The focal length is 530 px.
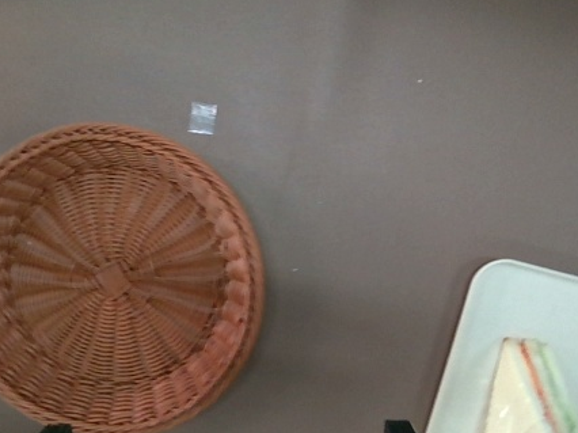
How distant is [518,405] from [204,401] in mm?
321

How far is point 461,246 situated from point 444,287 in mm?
45

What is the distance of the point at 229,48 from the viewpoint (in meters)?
0.521

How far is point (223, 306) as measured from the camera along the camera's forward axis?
0.515 meters

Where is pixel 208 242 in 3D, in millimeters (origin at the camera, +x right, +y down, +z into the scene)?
(-80, 26, 516)

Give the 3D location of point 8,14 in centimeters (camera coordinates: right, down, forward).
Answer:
(-27.7, -20.0, 51.3)

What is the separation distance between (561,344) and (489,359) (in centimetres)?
7.4

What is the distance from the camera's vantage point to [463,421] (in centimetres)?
54.0

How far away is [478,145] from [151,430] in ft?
1.375

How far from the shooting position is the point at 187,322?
51.9cm

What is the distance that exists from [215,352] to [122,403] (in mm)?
105

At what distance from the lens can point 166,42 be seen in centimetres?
51.8

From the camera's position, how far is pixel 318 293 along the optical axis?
1.751ft

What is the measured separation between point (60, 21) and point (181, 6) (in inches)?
4.74

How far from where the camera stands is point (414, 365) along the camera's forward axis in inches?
21.25

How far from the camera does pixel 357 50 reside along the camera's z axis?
1.720 ft

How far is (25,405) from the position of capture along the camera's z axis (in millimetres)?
476

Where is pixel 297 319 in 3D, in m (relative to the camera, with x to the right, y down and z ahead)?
(0.009, 0.105, 0.534)
